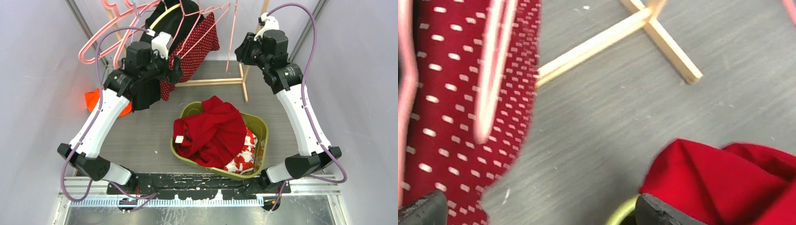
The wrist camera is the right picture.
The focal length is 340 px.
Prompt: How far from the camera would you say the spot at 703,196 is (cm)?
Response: about 34.5 cm

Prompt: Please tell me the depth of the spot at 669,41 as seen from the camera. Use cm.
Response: about 60.3 cm

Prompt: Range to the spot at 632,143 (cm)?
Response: about 54.6 cm

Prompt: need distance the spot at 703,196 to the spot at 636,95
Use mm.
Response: about 261 mm

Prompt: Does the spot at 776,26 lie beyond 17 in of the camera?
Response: yes

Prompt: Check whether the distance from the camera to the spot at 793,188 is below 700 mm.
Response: yes

